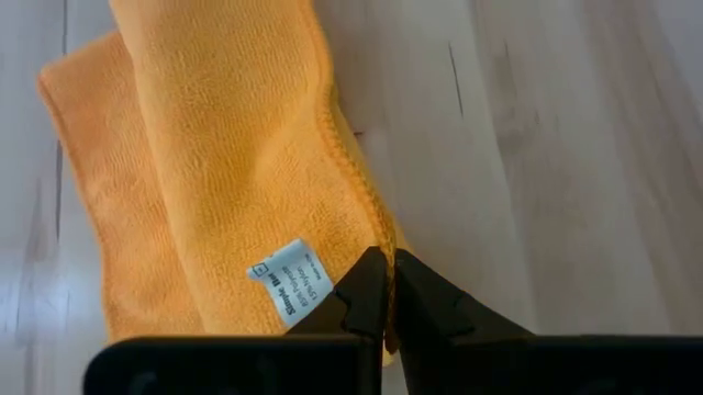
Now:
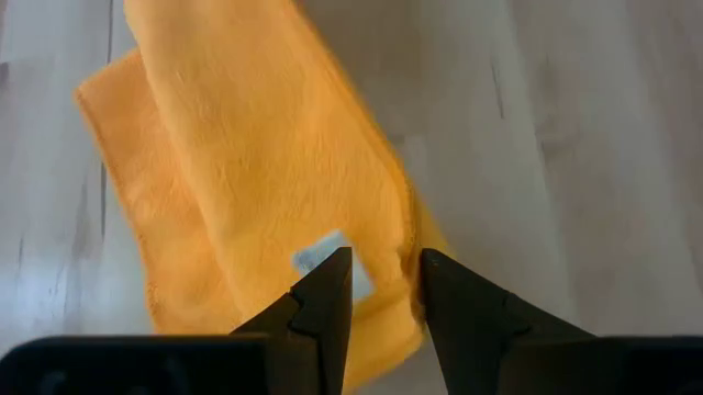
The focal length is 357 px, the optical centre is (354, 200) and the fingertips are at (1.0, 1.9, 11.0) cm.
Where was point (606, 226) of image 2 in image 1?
[566, 222]
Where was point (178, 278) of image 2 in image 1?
[136, 277]
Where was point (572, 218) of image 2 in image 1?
[533, 215]
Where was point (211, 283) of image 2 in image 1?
[169, 284]
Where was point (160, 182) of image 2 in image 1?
[123, 177]
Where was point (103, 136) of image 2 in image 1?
[65, 125]
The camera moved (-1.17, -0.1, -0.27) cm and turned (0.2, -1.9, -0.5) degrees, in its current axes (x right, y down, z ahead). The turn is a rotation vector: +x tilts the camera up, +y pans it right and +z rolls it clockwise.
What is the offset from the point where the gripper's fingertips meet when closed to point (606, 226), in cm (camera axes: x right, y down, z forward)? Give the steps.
Match in image 1: (566, 222)
Lens distortion: small
With the camera's turn undone = (566, 222) rotated by (-0.2, 1.9, 0.5) degrees = (582, 226)
Shift in x = 582 - 606 = -24 px
Pixels from centre = 582 - 354 = 228 px
Depth = (focal length × move right - pixels from centre × move ahead) / shift = (357 × (-1.17) - 228 × (-0.27)) / (-24) = (-417.69 - (-61.56)) / (-24) = -356.13 / (-24) = 14.8 cm
Right of the camera ≈ 10.6 cm
Down from the camera ≈ 1.1 cm
From the fingertips = (right, down, depth) - fingertips = (10.6, 1.1, 14.8) - (1.0, 1.9, 11.0) = (9.6, -0.8, 3.8) cm
Would the fingertips close on that exact spot? no
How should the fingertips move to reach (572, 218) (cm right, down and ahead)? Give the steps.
Match in image 1: (533, 215)
Lens distortion: small
With the camera's turn undone = (533, 215) rotated by (-0.2, 1.9, 0.5) degrees = (548, 218)
Shift in x = 548 - 572 = -24 px
Pixels from centre = 548 - 354 = 194 px
Depth = (focal length × move right - pixels from centre × move ahead) / shift = (357 × (-1.17) - 194 × (-0.27)) / (-24) = (-417.69 - (-52.38)) / (-24) = -365.31 / (-24) = 15.2 cm
Right of the camera = (x - centre x) × depth / focal length = (572 - 354) × 15.2 / 357 = 9.3 cm
Down from the camera = (y - centre y) × depth / focal length = (218 - 200) × 15.2 / 357 = 0.8 cm
From the fingertips = (right, down, depth) - fingertips = (9.3, 0.8, 15.2) - (1.0, 1.9, 11.0) = (8.3, -1.1, 4.2) cm
Would the fingertips close on that exact spot? no
